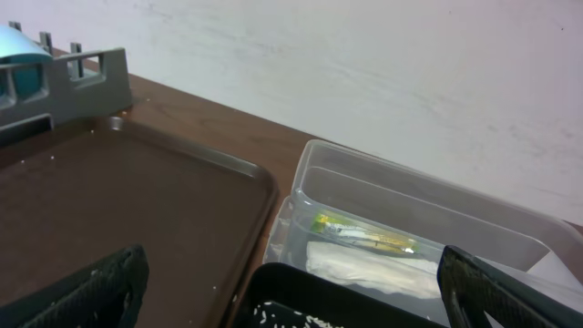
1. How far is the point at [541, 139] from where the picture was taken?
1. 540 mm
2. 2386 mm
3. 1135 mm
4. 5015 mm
1
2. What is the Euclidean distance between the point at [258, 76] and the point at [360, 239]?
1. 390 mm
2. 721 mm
1
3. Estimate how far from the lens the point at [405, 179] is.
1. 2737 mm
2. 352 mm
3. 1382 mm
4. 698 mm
2
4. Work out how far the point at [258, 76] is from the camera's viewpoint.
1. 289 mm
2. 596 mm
2
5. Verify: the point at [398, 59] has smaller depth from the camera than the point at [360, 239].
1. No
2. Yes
1
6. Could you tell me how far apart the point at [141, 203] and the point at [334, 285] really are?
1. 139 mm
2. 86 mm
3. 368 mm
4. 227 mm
4
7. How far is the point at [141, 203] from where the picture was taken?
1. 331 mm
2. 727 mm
1
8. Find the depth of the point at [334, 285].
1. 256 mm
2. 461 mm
1
